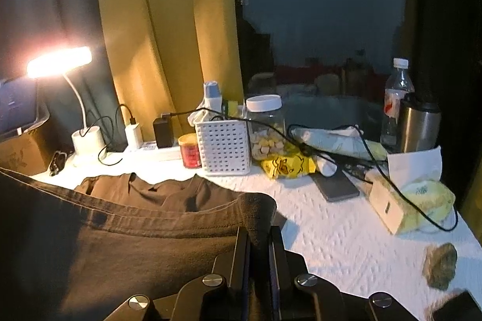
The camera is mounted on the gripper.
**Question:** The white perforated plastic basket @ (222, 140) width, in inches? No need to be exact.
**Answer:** It measures about 4 in.

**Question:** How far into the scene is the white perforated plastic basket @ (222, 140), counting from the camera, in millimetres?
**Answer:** It's about 440 mm away.

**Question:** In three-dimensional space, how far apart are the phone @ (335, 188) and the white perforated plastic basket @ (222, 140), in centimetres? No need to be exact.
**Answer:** About 22 cm.

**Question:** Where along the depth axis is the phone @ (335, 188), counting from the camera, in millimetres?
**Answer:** Roughly 407 mm from the viewpoint.

